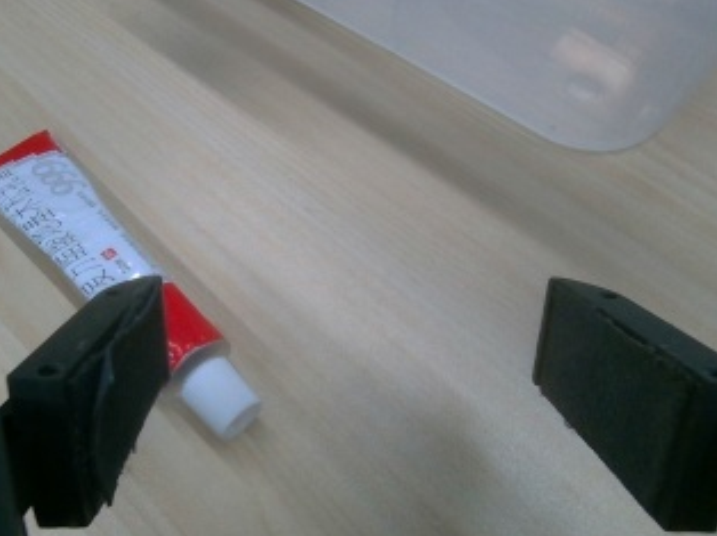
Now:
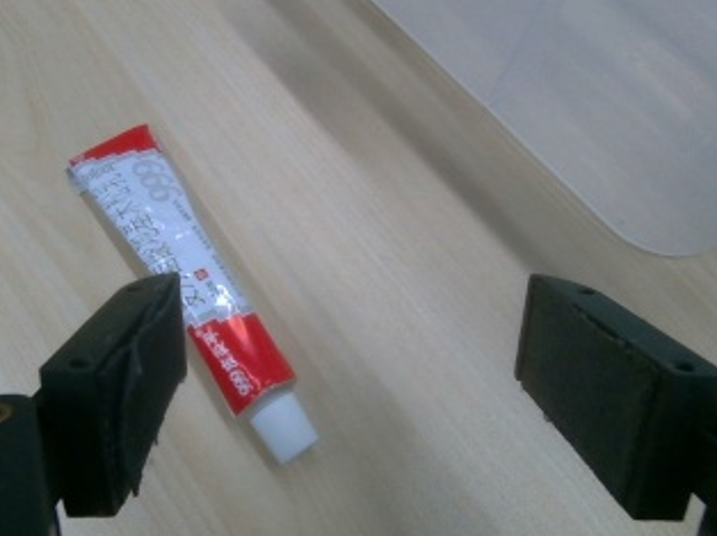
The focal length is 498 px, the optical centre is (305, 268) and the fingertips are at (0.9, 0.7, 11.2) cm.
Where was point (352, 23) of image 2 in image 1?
[246, 4]
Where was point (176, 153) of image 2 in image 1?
[80, 152]
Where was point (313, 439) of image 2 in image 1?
[253, 401]
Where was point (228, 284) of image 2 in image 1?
[139, 259]
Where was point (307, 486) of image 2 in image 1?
[264, 467]
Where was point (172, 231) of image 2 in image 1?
[76, 219]
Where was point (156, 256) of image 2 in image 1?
[59, 245]
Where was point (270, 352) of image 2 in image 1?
[191, 317]
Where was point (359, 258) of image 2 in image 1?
[284, 215]
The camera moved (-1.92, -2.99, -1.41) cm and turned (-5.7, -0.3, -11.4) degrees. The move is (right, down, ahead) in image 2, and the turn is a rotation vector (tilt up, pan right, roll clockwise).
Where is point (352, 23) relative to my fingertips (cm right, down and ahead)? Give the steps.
Match in image 1: (246, 4)
Lens distortion: small
With the camera's turn undone = (246, 4) rotated by (5.7, 0.3, 11.4) degrees = (307, -70)
Parallax in y = -70 - 23 = -93 px
Pixels from centre = -70 - 268 = -338 px
Depth = (focal length * move down - pixels from centre * move ahead) / parallax = (498 * (-2.99) - (-338) * (-1.41)) / (-93) = (-1489.02 - 476.58) / (-93) = -1965.6 / (-93) = 21.1 cm
Right of the camera = (x - centre x) * depth / focal length = (352 - 305) * 21.1 / 498 = 2.0 cm
Down from the camera = (y - centre y) * depth / focal length = (23 - 268) * 21.1 / 498 = -10.4 cm
Offset = (right, down, depth) - fingertips = (2.0, -10.4, 21.1) - (0.9, 0.7, 11.2) = (1.1, -11.1, 9.9) cm
Between the fingers? no
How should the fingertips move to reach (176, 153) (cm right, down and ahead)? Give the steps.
Match in image 1: (80, 152)
Lens distortion: small
With the camera's turn undone = (80, 152) rotated by (5.7, 0.3, 11.4) degrees = (109, 55)
Parallax in y = 55 - 153 = -98 px
Pixels from centre = 55 - 268 = -213 px
Depth = (focal length * move down - pixels from centre * move ahead) / parallax = (498 * (-2.99) - (-213) * (-1.41)) / (-98) = (-1489.02 - 300.33) / (-98) = -1789.35 / (-98) = 18.3 cm
Right of the camera = (x - centre x) * depth / focal length = (176 - 305) * 18.3 / 498 = -4.7 cm
Down from the camera = (y - centre y) * depth / focal length = (153 - 268) * 18.3 / 498 = -4.2 cm
Offset = (right, down, depth) - fingertips = (-4.7, -4.2, 18.3) - (0.9, 0.7, 11.2) = (-5.6, -4.9, 7.1) cm
Between the fingers? no
